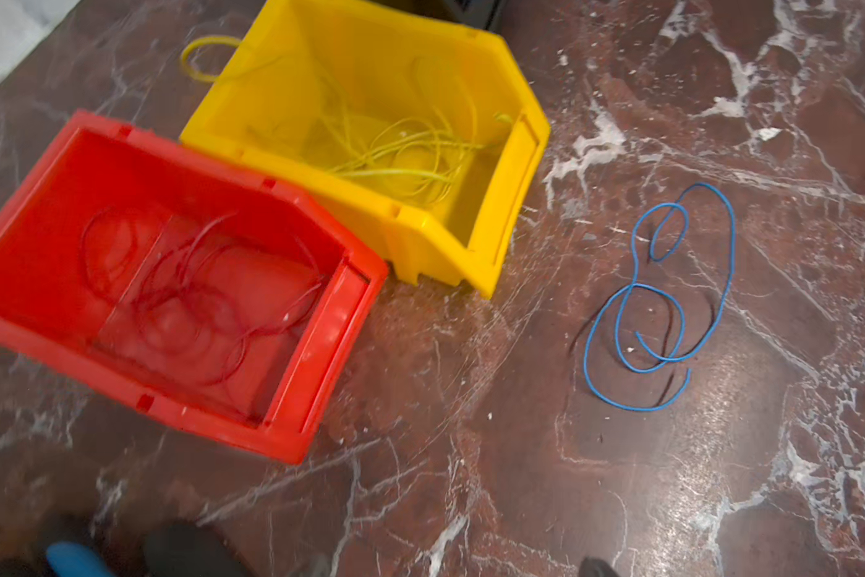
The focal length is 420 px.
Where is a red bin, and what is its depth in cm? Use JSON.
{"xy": [157, 269], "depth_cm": 28.5}
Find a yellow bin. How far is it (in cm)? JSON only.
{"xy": [376, 104], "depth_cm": 30.5}
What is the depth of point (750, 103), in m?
0.313
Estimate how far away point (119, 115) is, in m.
0.326
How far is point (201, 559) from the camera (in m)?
0.227
